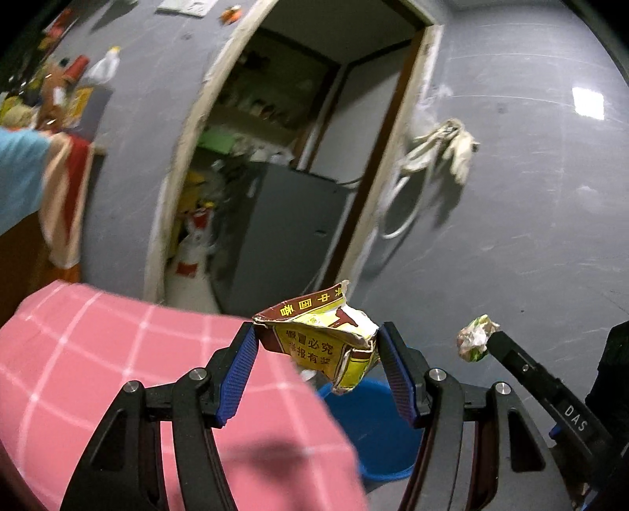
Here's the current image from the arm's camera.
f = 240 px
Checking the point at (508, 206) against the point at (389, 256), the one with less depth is the point at (508, 206).
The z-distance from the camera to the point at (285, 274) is four feet.
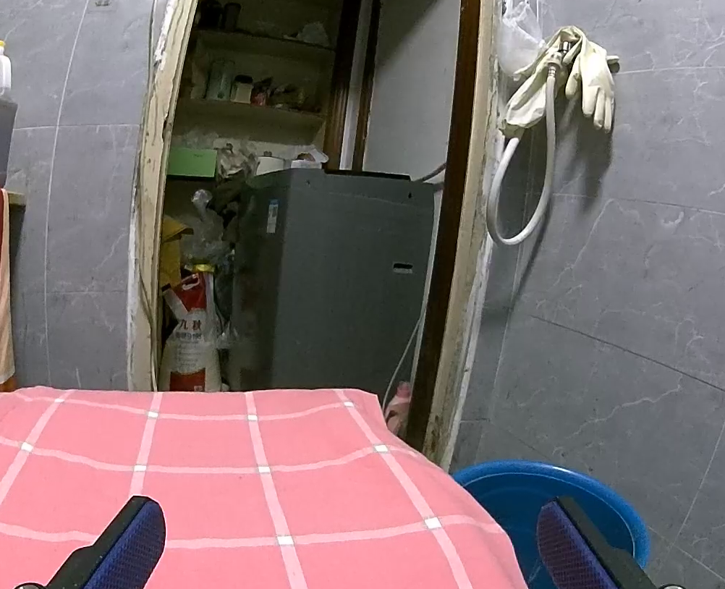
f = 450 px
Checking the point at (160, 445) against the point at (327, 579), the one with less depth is the point at (327, 579).
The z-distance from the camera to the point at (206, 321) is five feet.
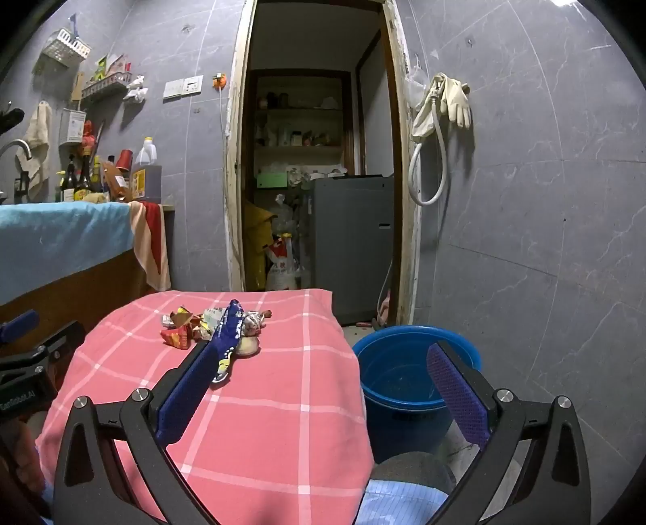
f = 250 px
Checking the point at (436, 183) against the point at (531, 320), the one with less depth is the point at (531, 320).
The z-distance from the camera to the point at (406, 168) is three feet.
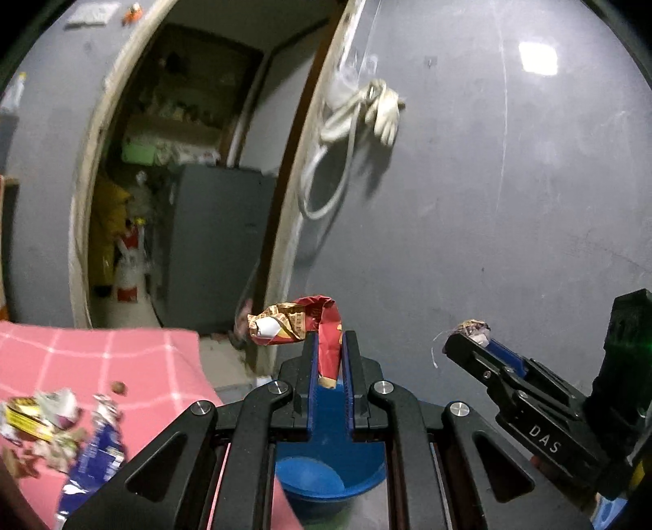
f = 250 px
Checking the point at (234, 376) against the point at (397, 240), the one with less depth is the point at (397, 240).
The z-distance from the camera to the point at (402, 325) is two feet.
